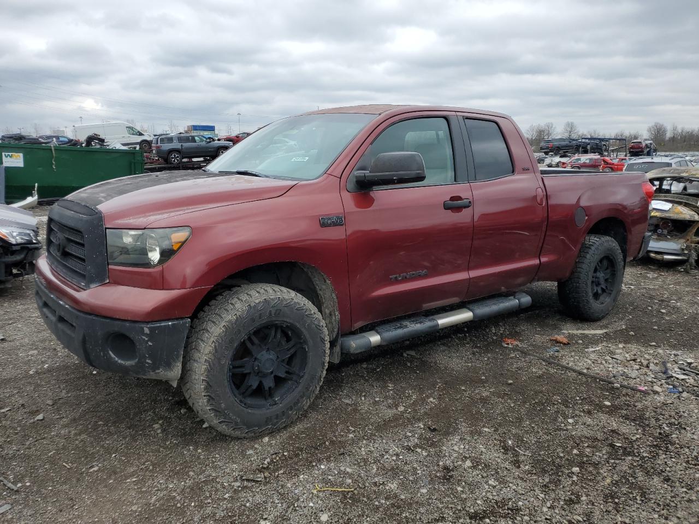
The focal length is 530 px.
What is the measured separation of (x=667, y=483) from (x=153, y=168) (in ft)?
71.1

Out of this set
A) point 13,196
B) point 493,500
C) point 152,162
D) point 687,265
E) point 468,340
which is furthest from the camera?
point 152,162

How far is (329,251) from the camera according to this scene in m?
3.02

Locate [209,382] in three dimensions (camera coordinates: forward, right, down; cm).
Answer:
(267, -71, 61)

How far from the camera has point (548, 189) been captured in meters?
4.24

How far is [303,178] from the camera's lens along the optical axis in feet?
10.4

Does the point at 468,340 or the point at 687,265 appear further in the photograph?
the point at 687,265

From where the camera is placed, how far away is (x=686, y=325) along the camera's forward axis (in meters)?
5.04

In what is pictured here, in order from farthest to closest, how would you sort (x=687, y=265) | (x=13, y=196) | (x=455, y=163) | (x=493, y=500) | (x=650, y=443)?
(x=13, y=196), (x=687, y=265), (x=455, y=163), (x=650, y=443), (x=493, y=500)

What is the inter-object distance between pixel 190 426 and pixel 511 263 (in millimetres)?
2571

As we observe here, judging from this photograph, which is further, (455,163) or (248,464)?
(455,163)

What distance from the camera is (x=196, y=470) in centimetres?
267

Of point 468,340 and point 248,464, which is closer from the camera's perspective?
point 248,464

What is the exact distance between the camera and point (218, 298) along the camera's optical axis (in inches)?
109

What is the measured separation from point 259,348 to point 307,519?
91 cm

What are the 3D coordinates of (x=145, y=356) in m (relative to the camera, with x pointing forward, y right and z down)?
(2.56, -0.99, 0.46)

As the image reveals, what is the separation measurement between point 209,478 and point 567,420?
6.90ft

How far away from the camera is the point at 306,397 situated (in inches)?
120

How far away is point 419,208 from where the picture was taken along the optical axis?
339cm

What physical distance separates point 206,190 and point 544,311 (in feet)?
12.7

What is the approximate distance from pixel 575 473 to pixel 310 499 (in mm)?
1344

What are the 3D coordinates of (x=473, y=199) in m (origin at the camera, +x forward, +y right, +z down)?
(3.71, 0.87, -0.44)

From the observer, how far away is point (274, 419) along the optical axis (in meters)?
2.94
